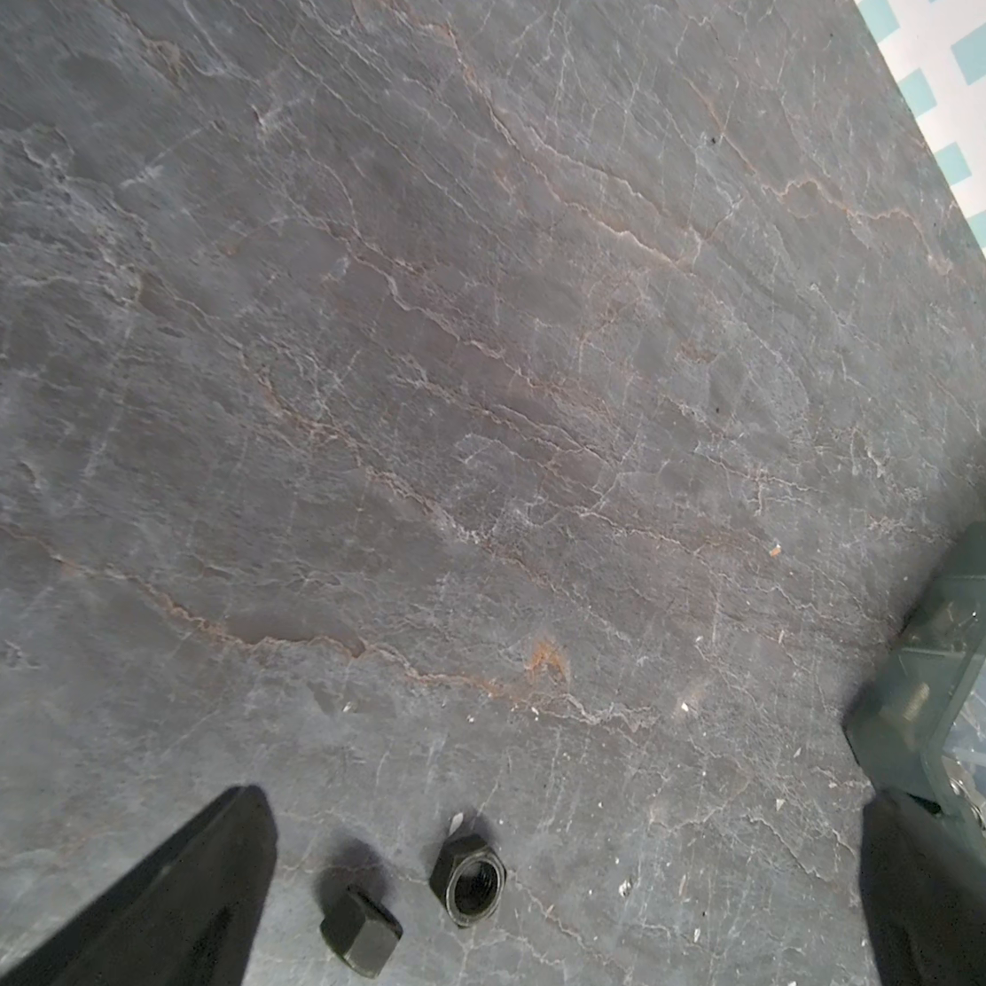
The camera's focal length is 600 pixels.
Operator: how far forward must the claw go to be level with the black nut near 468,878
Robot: 6.0 centimeters
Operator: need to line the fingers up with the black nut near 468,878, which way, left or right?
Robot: left
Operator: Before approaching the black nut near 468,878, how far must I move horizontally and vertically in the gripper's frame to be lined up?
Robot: left: 2.8 centimeters; down: 10.8 centimeters
